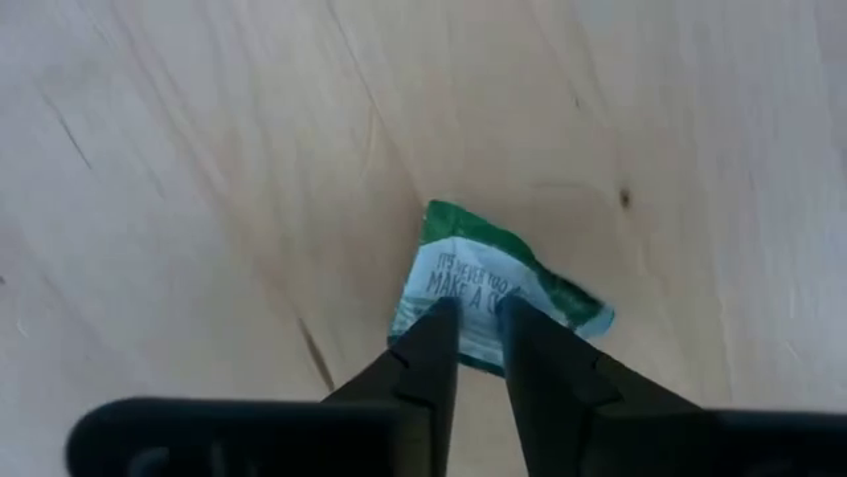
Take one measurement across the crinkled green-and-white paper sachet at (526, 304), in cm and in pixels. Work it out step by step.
True span: about 5.1 cm
Edge pixels: (410, 269), (606, 329)
Span in the image = sqrt((606 - 410)^2 + (329 - 269)^2) = 205 px
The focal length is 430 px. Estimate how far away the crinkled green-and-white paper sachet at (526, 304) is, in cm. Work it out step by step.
Depth = focal length * true span / span in the image = 430 * 5.1 / 205 = 10.7 cm
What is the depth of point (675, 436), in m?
0.039
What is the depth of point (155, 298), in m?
0.103
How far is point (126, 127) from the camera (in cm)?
9.2
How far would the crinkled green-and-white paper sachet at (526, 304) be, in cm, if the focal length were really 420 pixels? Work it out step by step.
Depth = focal length * true span / span in the image = 420 * 5.1 / 205 = 10.4 cm
